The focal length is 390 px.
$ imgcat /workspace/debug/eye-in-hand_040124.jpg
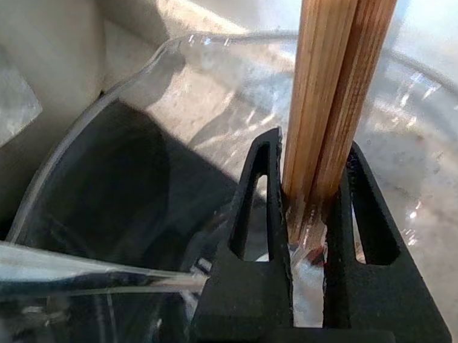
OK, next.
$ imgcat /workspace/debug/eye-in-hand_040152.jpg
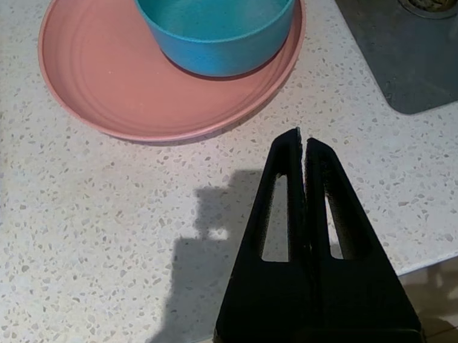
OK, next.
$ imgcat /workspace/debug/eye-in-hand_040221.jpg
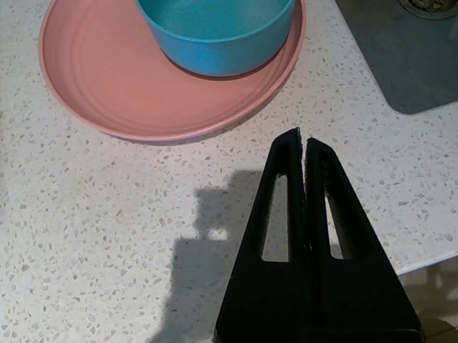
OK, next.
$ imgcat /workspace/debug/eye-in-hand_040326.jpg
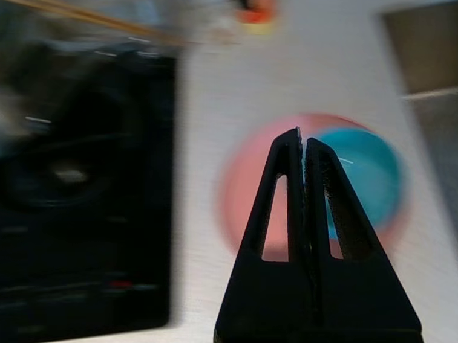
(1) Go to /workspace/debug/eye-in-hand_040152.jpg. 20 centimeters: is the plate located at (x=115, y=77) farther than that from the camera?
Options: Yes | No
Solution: Yes
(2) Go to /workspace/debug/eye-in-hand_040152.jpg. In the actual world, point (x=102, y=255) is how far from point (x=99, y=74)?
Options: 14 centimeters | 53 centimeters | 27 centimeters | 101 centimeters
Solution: 14 centimeters
